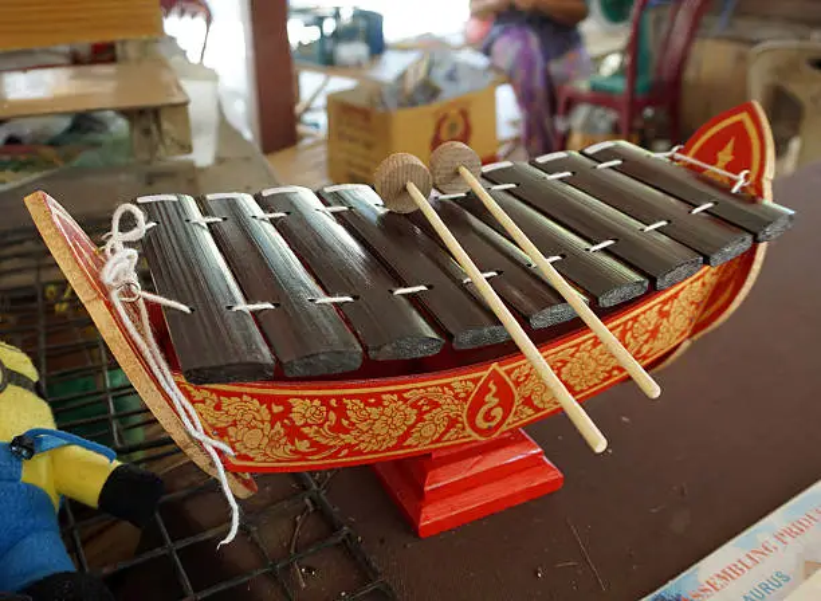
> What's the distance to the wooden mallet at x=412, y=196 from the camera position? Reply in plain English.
Close to 22.2 inches.
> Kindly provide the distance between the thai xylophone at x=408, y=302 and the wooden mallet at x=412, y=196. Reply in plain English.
About 3.1 inches apart.
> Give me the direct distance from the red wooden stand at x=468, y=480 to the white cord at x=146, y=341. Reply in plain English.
They're about 7.6 inches apart.
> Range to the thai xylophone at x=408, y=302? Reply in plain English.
The camera is 19.8 inches from the thai xylophone at x=408, y=302.
